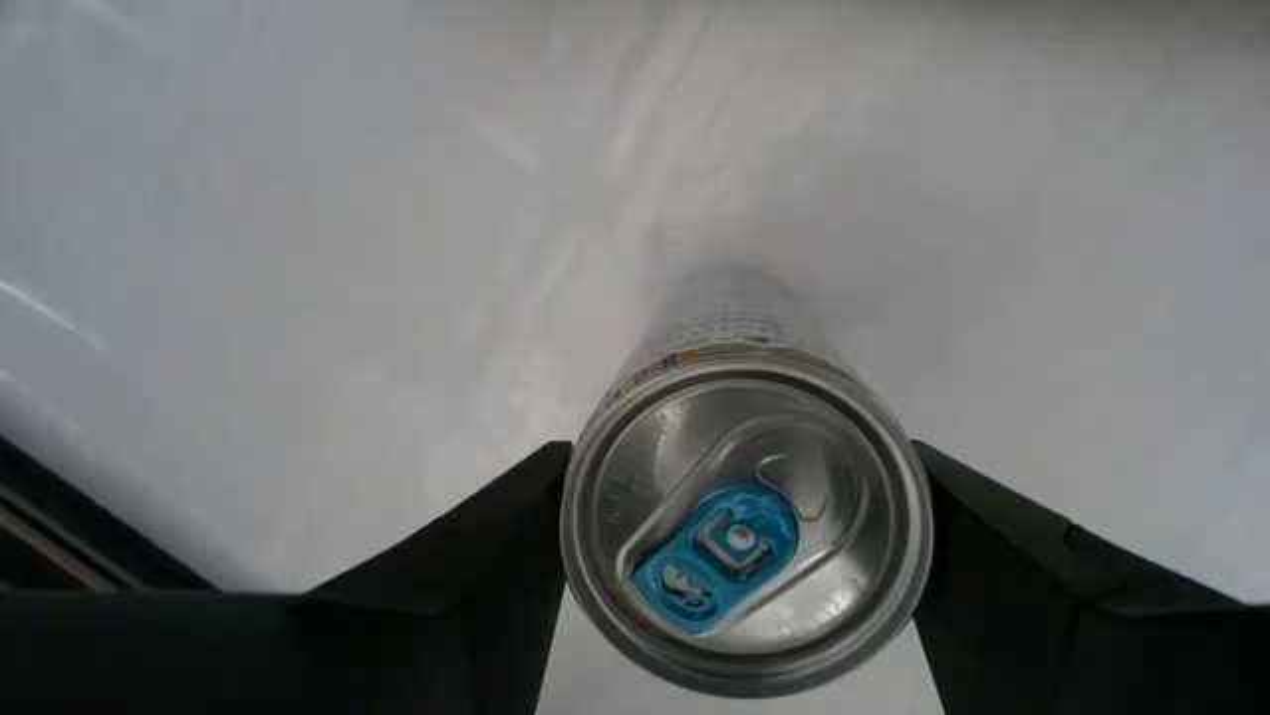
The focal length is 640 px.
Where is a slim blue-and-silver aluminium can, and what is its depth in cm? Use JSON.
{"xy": [747, 513], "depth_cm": 8.7}
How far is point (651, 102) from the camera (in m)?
0.209
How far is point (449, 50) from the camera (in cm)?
21.7
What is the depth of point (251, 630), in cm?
3.6
